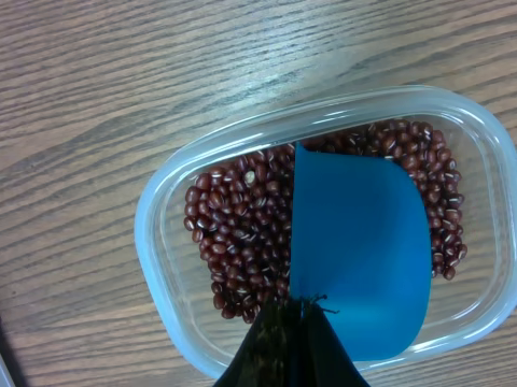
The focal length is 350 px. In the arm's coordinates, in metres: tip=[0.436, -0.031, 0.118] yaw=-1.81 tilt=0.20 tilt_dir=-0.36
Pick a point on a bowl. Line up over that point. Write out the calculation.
Bowl: pixel (192, 323)
Going straight down, the gripper lands at: (299, 298)
Gap right in the image ~ -0.048 m
Gap up in the image ~ -0.039 m
Image right, in the arm's axes = (cos(yaw), sin(yaw)) = (cos(-1.81), sin(-1.81)) = (-0.237, -0.972)
Image up, in the arm's axes = (-sin(yaw), cos(yaw)) = (0.972, -0.237)
Move = gap right * image right + gap up * image up = -0.048 * (-0.237, -0.972) + (-0.039) * (0.972, -0.237) = (-0.027, 0.056) m
Goal = tip + move = (0.436, -0.031) + (-0.027, 0.056) = (0.409, 0.025) m
Distance to move = sqrt((-0.027)**2 + 0.056**2) = 0.062 m
Lined up before the move (within 0.02 m)? 0.062 >= 0.02, so no
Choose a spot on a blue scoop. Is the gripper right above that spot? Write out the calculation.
Blue scoop: pixel (362, 263)
Going straight down, the gripper lands at: (299, 298)
Gap right in the image ~ 0.019 m
Gap up in the image ~ 0.010 m
Image right, in the arm's axes = (cos(yaw), sin(yaw)) = (cos(-1.81), sin(-1.81)) = (-0.237, -0.972)
Image up, in the arm's axes = (-sin(yaw), cos(yaw)) = (0.972, -0.237)
Move = gap right * image right + gap up * image up = 0.019 * (-0.237, -0.972) + 0.010 * (0.972, -0.237) = (0.005, -0.021) m
Goal = tip + move = (0.436, -0.031) + (0.005, -0.021) = (0.441, -0.052) m
Distance to move = sqrt(0.005**2 + (-0.021)**2) = 0.022 m
Lined up (within 0.02 m)? 0.022 >= 0.02, so no
